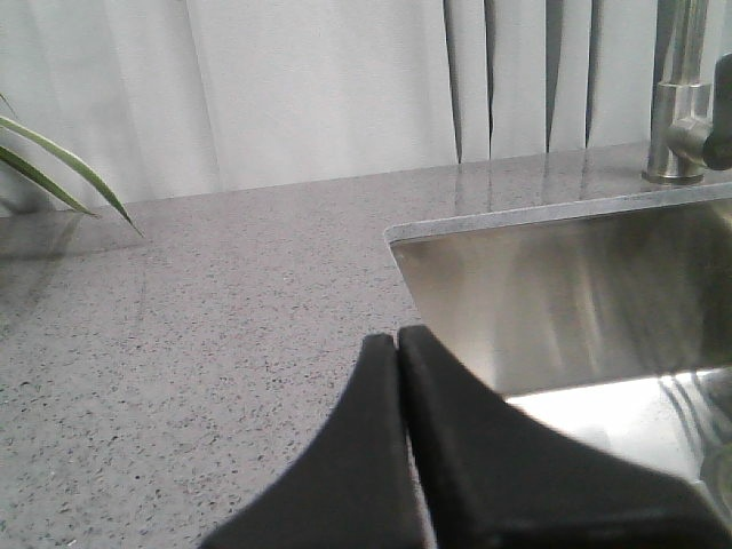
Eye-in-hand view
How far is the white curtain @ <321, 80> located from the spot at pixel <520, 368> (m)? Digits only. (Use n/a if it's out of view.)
0.360
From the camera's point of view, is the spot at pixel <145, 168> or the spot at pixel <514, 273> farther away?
spot at pixel <145, 168>
